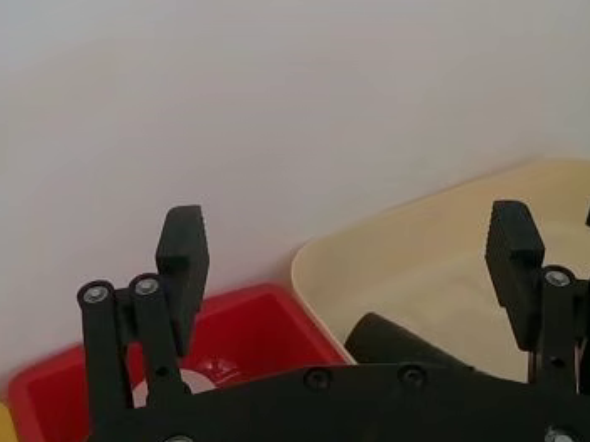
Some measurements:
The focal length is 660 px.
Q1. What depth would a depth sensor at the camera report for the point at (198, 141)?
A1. 0.390 metres

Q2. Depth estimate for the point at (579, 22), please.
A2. 0.544 metres

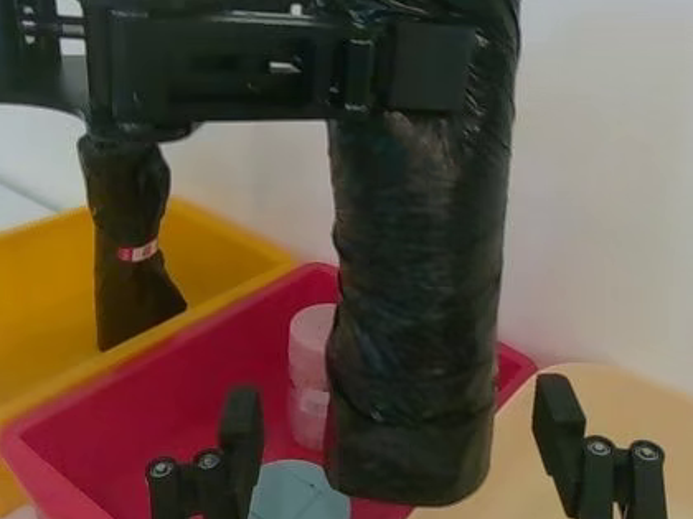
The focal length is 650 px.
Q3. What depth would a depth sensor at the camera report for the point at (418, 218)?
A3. 0.152 metres

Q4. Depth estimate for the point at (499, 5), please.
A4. 0.137 metres

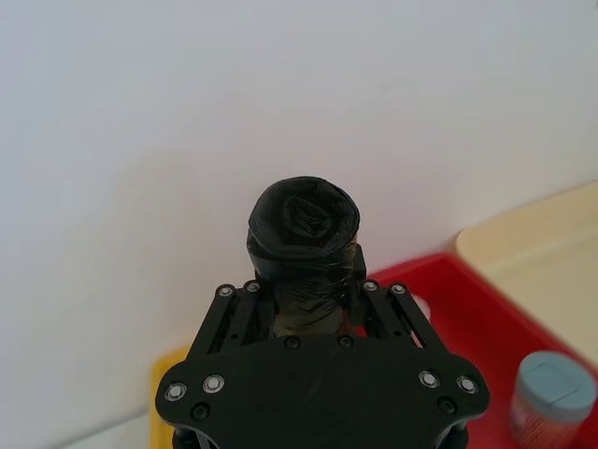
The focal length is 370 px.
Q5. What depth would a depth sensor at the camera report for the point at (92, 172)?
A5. 0.272 metres

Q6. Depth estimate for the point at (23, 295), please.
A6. 0.288 metres

